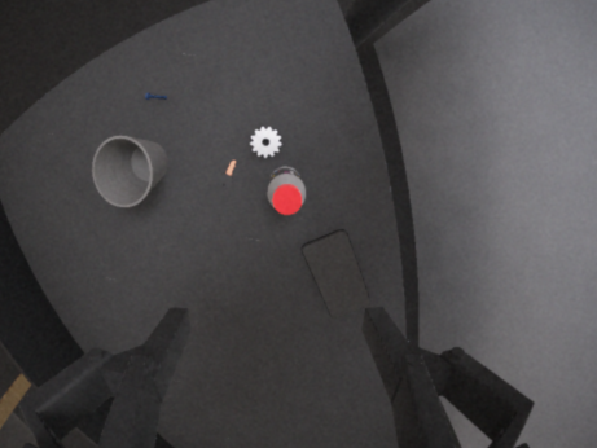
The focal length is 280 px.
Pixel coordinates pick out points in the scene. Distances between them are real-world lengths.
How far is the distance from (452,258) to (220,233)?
756 millimetres

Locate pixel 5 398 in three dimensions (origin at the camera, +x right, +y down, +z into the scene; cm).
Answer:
(-176.0, 109.4, 79.1)

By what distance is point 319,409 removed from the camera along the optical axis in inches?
21.94

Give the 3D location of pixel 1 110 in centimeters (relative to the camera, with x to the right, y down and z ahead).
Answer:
(-148.5, -59.3, 76.5)

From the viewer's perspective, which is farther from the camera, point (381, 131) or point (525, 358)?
point (381, 131)

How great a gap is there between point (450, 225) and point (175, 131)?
0.794 metres

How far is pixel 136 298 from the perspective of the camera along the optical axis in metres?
0.425

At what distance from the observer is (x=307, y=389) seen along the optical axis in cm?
52.5

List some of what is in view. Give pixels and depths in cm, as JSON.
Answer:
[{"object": "key", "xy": [227, 176], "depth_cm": 36.4}, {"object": "cup", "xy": [127, 168], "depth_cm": 33.6}, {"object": "gear", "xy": [260, 145], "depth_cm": 34.0}, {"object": "bottle", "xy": [286, 192], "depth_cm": 28.5}]

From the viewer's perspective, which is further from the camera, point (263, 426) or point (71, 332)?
point (263, 426)

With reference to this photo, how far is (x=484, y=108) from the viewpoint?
0.467 m

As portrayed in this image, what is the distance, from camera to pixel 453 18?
0.422 meters

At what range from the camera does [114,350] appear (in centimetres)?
46.9

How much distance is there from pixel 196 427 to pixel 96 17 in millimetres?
1511

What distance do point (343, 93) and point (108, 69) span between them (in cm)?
33.7

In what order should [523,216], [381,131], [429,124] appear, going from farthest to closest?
[381,131] > [429,124] > [523,216]

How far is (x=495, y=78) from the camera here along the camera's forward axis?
0.398 meters

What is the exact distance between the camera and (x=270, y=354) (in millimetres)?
481
